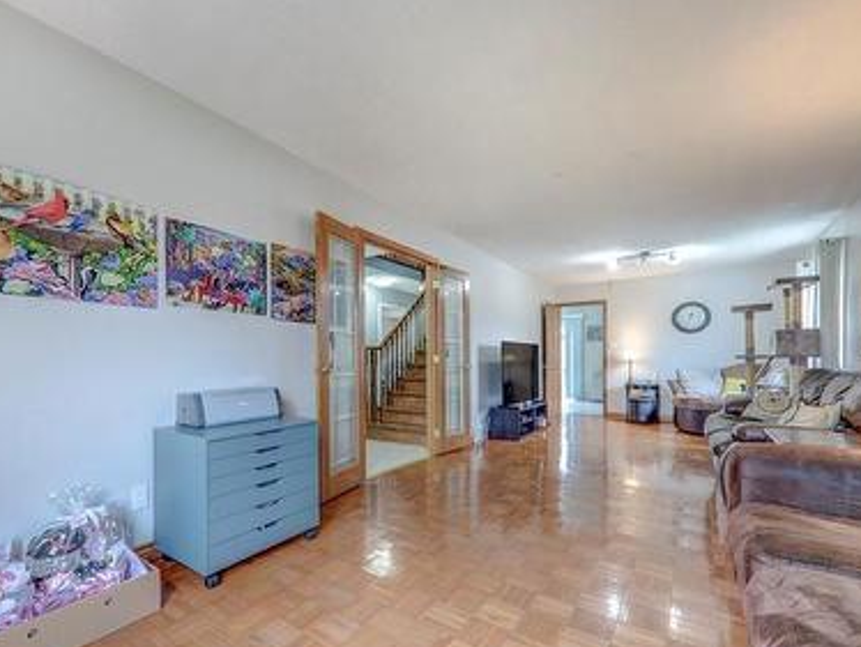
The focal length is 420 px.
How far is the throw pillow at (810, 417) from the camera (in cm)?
265.4
